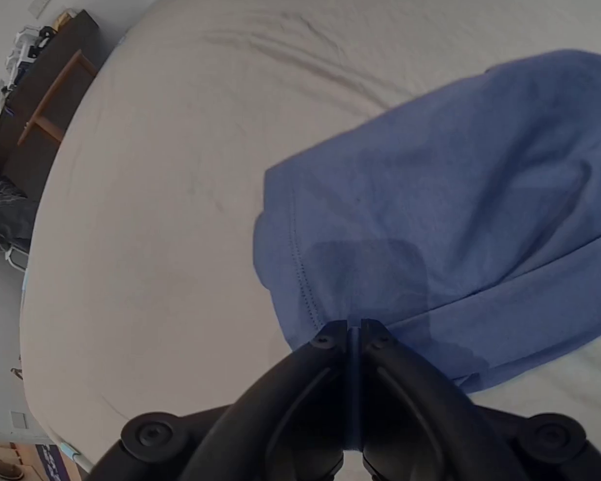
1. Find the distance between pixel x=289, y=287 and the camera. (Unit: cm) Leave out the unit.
14.4
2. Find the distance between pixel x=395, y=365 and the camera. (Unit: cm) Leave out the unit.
7.5
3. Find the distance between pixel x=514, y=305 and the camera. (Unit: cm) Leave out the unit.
9.7
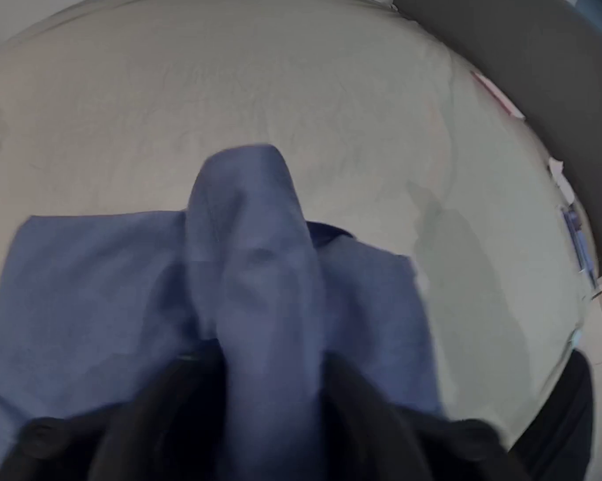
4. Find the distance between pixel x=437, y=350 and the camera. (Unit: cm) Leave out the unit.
17.2
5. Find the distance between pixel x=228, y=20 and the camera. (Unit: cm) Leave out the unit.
35.1
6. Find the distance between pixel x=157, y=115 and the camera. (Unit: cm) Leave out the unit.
20.1
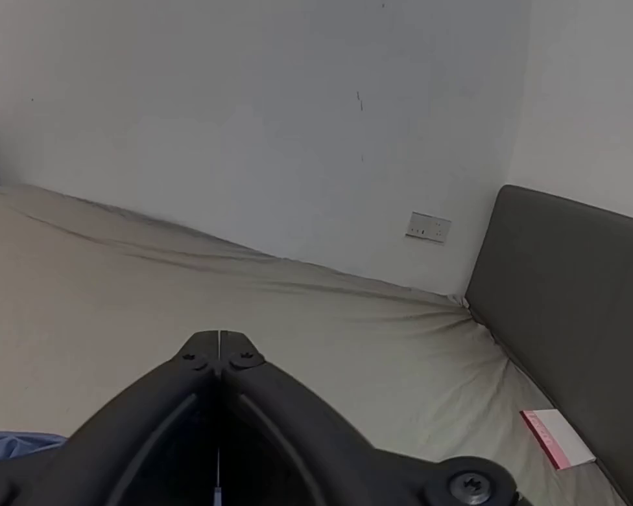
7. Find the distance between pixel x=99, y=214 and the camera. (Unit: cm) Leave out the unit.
121.2
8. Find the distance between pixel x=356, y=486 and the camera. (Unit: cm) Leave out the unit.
5.7
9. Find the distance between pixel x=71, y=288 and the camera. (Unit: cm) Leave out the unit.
73.4
